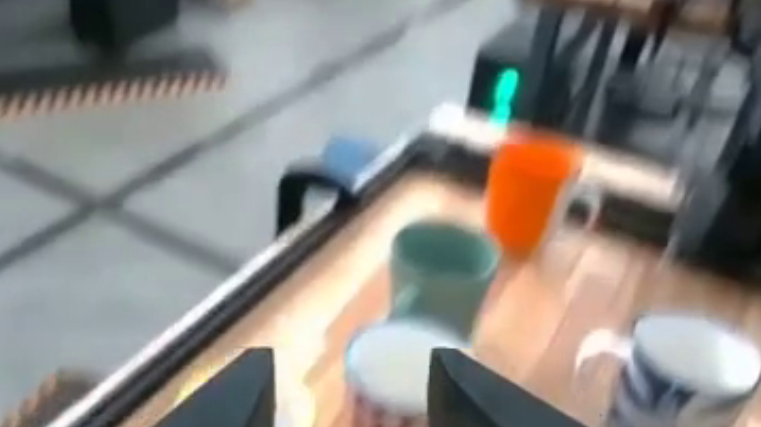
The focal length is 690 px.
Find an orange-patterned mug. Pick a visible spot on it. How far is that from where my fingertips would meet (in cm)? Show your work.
Where the fingertips would meet: pixel (362, 381), depth ≈ 11.0 cm
Orange-patterned mug: pixel (536, 188), depth ≈ 67.7 cm
Ahead = object depth - fingertip depth = 67.7 - 11.0 = 56.7 cm
Right of the fingertips ≈ 22.5 cm
Down from the fingertips ≈ -9.1 cm
Distance = √(ahead² + right² + down²) = √(56.7² + 22.5² + (-9.1)²) = 61.7 cm
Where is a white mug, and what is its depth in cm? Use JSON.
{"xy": [691, 364], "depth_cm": 46.1}
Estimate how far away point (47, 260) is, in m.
2.053
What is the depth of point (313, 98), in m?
3.034
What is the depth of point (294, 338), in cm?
61.5
